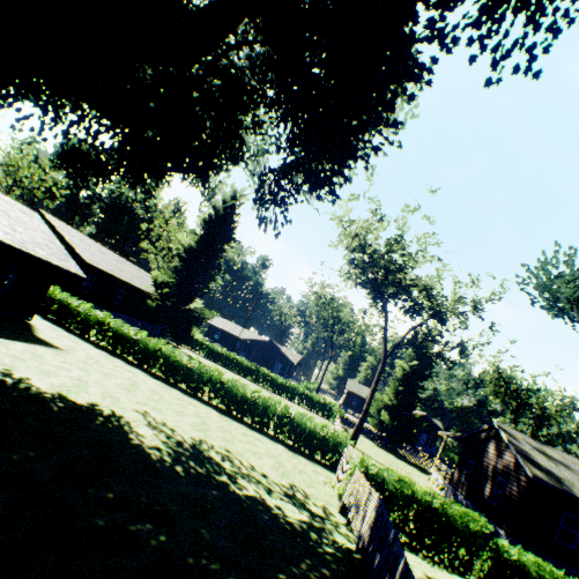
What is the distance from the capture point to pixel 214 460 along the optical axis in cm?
1278

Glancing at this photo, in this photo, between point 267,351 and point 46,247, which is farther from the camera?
point 267,351

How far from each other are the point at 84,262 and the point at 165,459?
1019 inches

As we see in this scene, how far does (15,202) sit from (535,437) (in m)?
71.9

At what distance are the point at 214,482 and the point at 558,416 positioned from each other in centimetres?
7043

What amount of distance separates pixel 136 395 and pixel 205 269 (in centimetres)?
2838

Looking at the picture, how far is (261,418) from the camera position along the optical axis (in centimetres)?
2130

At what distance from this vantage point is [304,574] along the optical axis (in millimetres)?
6398

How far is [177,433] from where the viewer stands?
45.0ft

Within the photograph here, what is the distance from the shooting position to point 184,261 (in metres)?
41.4

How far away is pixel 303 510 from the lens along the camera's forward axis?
439 inches

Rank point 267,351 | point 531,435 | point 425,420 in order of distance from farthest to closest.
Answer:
point 267,351 → point 425,420 → point 531,435

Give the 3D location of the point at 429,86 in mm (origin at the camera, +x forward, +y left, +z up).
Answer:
(12834, -4646, 6727)

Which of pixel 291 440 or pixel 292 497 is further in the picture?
pixel 291 440

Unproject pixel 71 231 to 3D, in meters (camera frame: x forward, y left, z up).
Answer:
(33.90, 19.91, 5.12)

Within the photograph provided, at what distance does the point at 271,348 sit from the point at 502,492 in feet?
178

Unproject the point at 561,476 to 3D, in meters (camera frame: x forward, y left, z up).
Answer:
(19.54, -14.70, -10.21)

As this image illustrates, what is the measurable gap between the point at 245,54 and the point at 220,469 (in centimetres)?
1736

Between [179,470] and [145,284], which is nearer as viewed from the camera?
[179,470]

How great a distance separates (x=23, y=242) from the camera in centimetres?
1875

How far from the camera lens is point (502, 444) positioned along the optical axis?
77.3 feet

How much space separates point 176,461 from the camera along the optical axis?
11153 mm

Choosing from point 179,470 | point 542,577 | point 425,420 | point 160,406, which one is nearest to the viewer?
point 179,470
